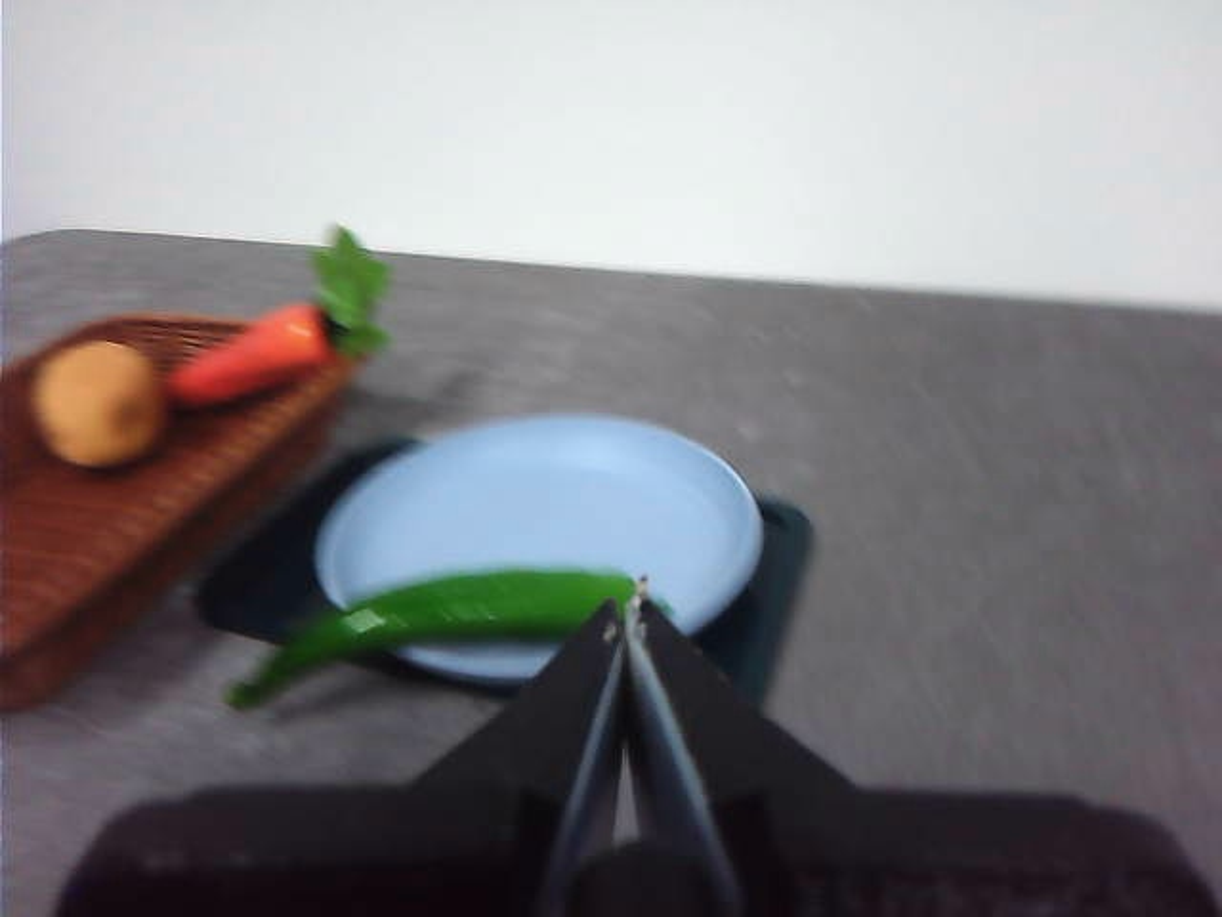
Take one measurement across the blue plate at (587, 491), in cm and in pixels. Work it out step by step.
Physical span ~ 20.3 cm
Edge pixels: (340, 500), (761, 532)
Span in pixels = sqrt((761 - 340)**2 + (532 - 500)**2) = 422 px
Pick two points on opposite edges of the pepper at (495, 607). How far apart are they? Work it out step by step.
Physical span ~ 14.4 cm
Edge pixels: (263, 661), (628, 577)
Span in pixels = sqrt((628 - 263)**2 + (661 - 577)**2) = 375 px
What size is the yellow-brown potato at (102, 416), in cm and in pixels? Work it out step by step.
Physical span ~ 6.8 cm
Edge pixels: (82, 343), (116, 463)
Span in pixels = sqrt((116 - 82)**2 + (463 - 343)**2) = 125 px
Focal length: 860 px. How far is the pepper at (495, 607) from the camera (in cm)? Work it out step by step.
Distance from the camera = focal length * physical span / span in pixels = 860 * 14.4 / 375 = 33.0 cm
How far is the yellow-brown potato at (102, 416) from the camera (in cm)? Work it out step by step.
Distance from the camera = focal length * physical span / span in pixels = 860 * 6.8 / 125 = 46.8 cm
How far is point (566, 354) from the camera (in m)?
0.629
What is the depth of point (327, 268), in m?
0.462
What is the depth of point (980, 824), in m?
0.056
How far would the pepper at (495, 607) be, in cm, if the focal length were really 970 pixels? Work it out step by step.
Distance from the camera = focal length * physical span / span in pixels = 970 * 14.4 / 375 = 37.2 cm
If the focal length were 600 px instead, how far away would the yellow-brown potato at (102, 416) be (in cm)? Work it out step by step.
Distance from the camera = focal length * physical span / span in pixels = 600 * 6.8 / 125 = 32.6 cm
